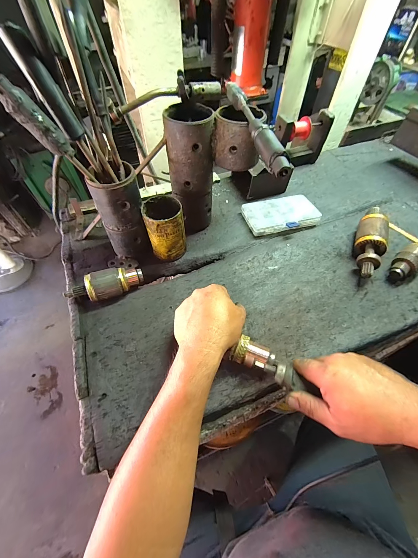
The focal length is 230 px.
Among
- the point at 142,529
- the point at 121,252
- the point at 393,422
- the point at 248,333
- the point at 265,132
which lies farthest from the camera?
the point at 121,252

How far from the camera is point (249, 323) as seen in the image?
439 millimetres

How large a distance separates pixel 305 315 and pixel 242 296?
125 millimetres

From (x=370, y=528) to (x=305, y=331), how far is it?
1.091 feet

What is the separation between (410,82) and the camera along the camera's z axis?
1353 millimetres

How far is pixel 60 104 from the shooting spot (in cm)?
32.0

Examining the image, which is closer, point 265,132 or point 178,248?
point 265,132

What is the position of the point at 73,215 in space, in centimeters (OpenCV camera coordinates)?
(-33.0, -15.4, 57.1)

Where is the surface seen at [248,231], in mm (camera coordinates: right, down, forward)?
(96, -115, 565)

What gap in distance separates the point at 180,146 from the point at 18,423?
4.343 feet

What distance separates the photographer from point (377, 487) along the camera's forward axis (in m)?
0.482

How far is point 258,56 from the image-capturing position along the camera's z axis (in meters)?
0.719

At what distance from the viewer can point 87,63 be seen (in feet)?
1.047

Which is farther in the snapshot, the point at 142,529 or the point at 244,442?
the point at 244,442

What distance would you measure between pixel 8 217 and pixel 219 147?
1.837m

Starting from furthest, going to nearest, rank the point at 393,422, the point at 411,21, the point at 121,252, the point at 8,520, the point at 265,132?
the point at 411,21, the point at 8,520, the point at 121,252, the point at 265,132, the point at 393,422

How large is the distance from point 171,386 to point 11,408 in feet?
4.010

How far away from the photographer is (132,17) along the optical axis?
48.4cm

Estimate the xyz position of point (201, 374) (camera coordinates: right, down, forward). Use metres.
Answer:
(-0.010, 0.120, 0.296)

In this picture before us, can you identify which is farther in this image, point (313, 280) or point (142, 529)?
point (313, 280)

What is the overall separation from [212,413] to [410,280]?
19.02 inches

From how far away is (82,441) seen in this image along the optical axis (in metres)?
0.320

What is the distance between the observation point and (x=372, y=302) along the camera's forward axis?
1.522ft
